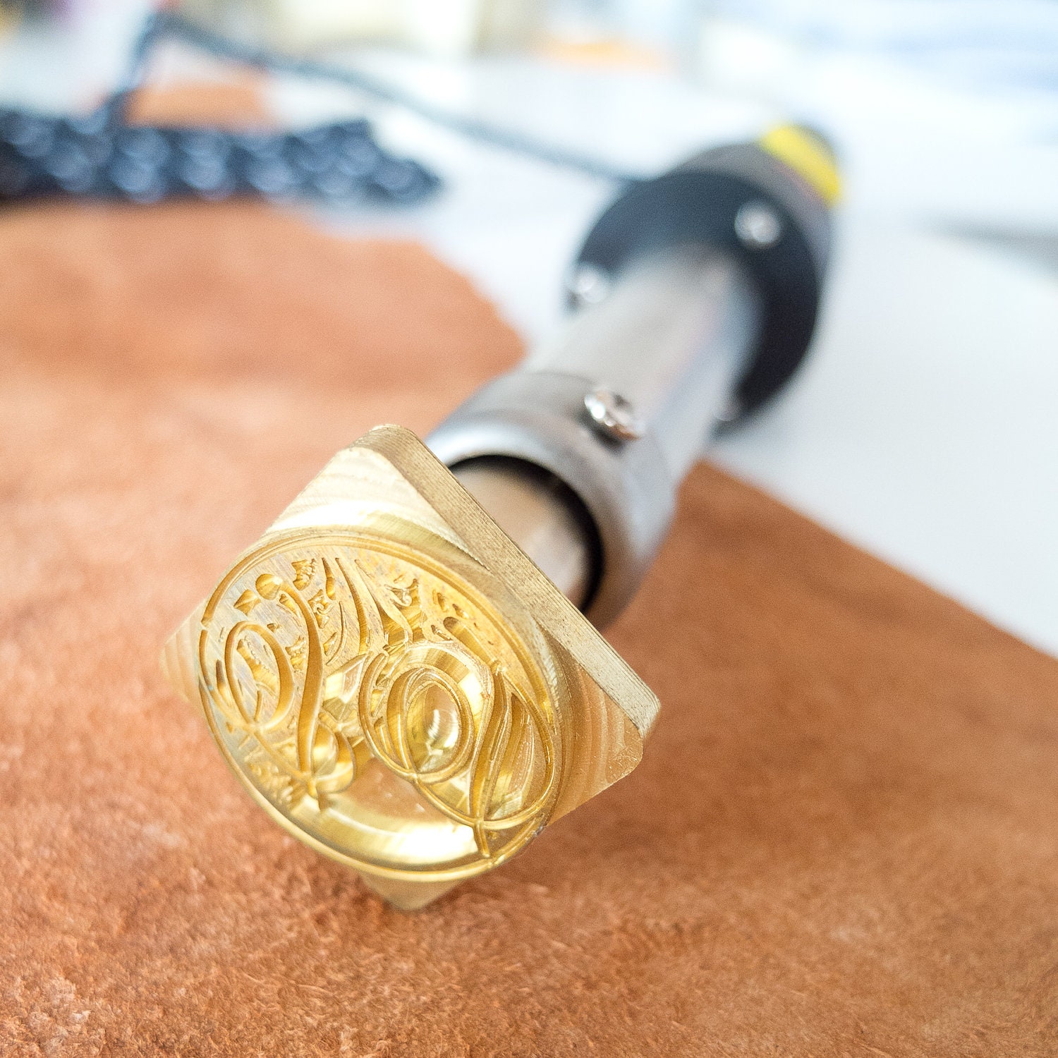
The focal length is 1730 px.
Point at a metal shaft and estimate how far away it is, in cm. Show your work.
Pixel: (659, 385)
Edge pixels: (513, 537), (732, 258)
Apparent span = √((732 - 513)² + (537 - 258)²) = 355 px
True span ≈ 5.5 cm
Distance = focal length × true span / apparent span = 1730 × 5.5 / 355 = 26.8 cm
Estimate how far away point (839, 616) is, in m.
0.29
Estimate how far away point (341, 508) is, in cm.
20.4
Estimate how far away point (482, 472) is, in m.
0.23
